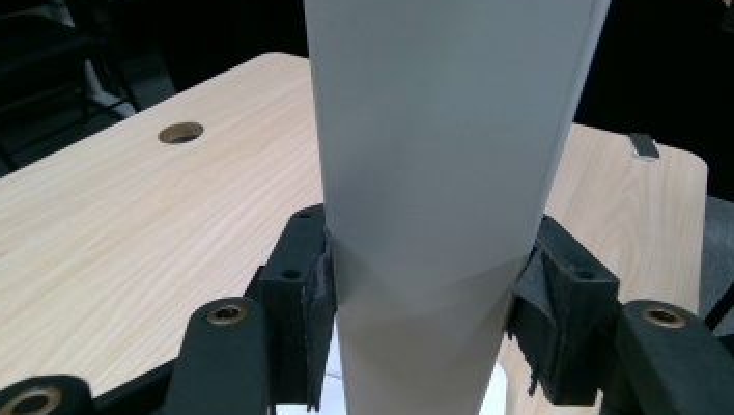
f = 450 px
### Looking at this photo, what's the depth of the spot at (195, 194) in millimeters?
426mm.

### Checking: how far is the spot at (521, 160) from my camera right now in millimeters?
70mm.

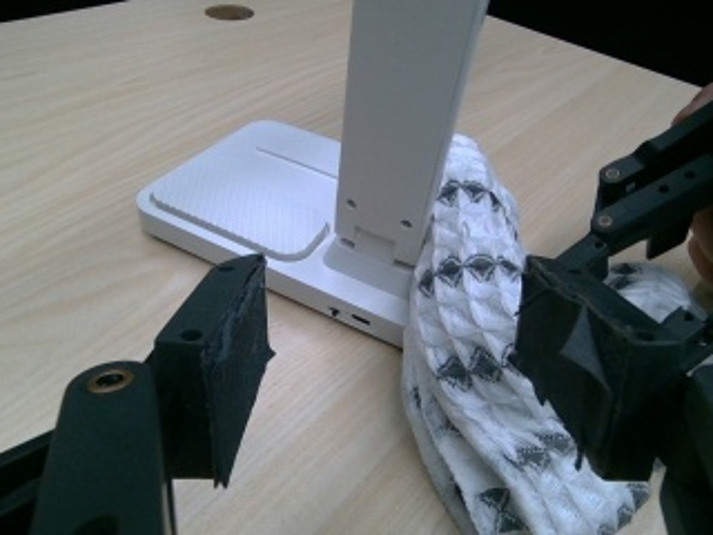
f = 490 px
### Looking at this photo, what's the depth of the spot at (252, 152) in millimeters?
280mm.

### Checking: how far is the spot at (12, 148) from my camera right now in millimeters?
289mm.

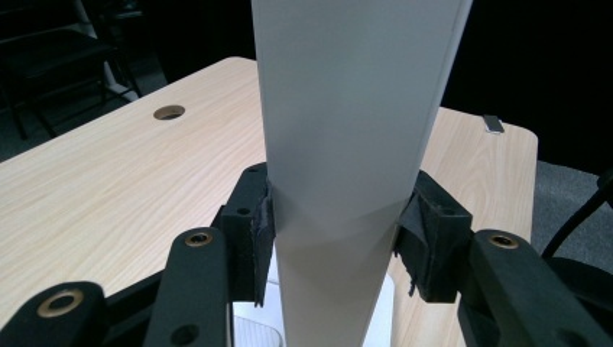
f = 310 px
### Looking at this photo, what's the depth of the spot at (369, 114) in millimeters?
72mm.

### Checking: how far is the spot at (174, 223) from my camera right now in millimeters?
330mm.

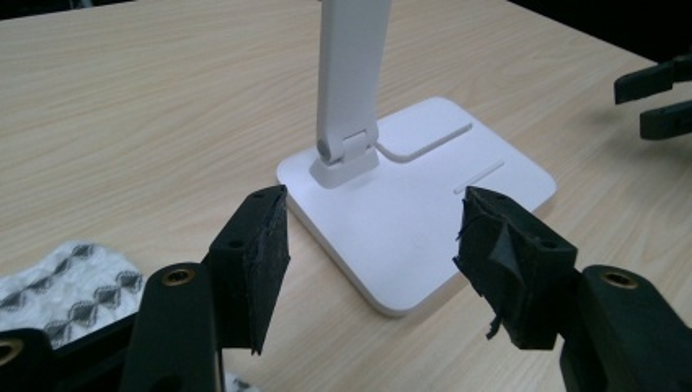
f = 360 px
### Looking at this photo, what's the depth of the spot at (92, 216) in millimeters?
209mm.

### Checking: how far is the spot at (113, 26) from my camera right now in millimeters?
364mm.

